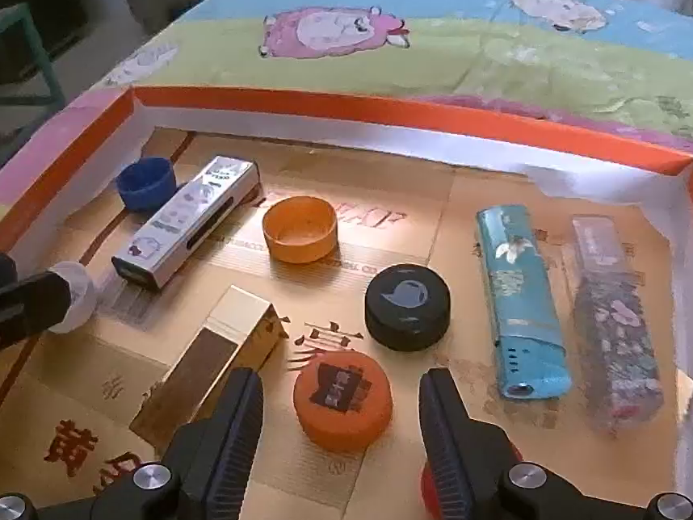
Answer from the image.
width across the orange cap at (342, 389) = 2.9cm.
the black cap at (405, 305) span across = 2.8cm.
